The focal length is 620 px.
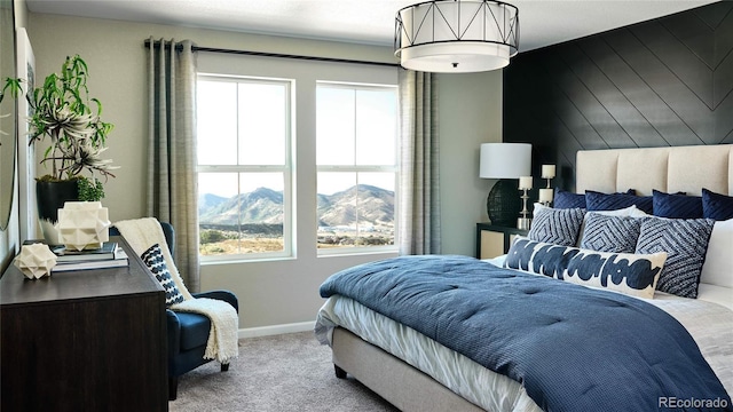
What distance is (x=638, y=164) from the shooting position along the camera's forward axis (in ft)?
14.5

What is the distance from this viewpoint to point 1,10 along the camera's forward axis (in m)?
2.34

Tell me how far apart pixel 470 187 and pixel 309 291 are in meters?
1.85

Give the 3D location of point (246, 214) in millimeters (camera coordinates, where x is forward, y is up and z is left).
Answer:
(5180, -72, 1002)

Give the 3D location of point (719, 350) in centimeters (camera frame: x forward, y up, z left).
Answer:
(273, -64, -156)

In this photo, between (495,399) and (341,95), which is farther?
(341,95)

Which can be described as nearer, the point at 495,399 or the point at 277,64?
the point at 495,399

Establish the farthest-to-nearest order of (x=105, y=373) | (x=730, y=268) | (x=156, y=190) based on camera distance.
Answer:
(x=156, y=190), (x=730, y=268), (x=105, y=373)

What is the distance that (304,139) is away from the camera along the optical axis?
5195 millimetres

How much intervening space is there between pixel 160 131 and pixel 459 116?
2.72m

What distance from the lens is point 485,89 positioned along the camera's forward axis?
5.95 meters

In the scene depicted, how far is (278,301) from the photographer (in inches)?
203

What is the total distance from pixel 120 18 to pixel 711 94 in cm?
418

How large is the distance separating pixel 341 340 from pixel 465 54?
195cm

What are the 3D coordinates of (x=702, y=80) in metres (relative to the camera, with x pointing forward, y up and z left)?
(4.16, 0.84, -2.26)

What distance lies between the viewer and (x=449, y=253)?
588 centimetres

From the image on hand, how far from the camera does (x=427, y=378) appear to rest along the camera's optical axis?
9.86 feet

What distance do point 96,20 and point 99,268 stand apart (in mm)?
3061

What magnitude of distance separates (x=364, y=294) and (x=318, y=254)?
1926 millimetres

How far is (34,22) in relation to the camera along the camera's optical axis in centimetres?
437

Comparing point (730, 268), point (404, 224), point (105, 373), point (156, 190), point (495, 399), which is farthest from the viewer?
point (404, 224)

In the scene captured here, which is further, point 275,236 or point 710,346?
point 275,236

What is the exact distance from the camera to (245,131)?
16.8 ft
